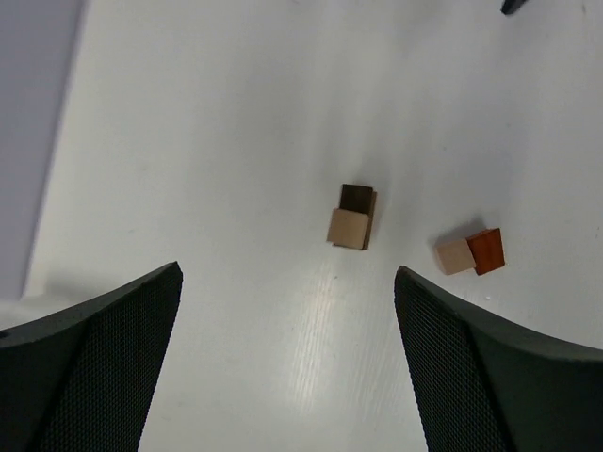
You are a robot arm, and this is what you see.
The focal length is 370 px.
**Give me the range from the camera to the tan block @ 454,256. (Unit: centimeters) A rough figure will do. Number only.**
37

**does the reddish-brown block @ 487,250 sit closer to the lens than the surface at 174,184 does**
yes

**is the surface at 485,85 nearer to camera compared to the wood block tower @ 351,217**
no

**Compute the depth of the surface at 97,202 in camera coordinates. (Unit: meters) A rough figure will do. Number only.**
0.50

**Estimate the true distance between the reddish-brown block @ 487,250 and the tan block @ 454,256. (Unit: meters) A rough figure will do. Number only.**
0.03

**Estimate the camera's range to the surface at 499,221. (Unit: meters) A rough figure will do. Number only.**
0.39

